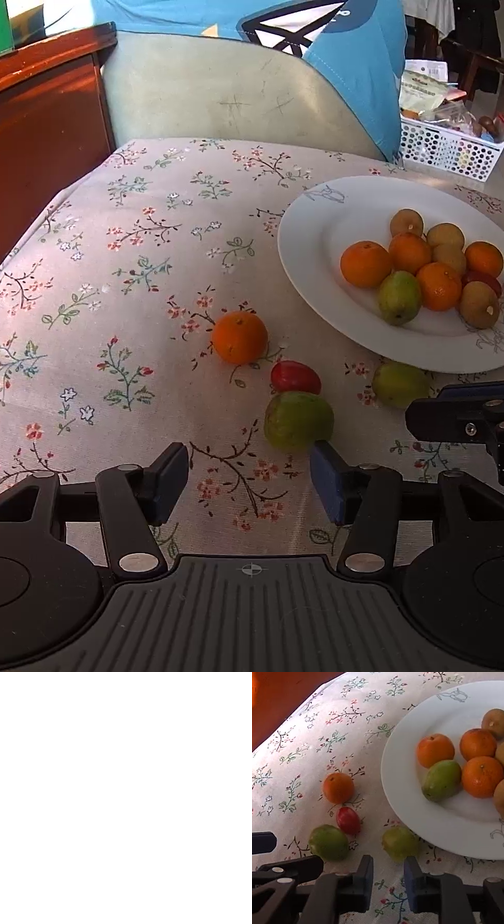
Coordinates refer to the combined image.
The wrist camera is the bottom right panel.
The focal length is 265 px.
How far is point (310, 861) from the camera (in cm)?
17.9
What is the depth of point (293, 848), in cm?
23.8
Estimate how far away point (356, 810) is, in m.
0.241
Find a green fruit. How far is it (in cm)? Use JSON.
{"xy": [400, 843], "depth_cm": 18.5}
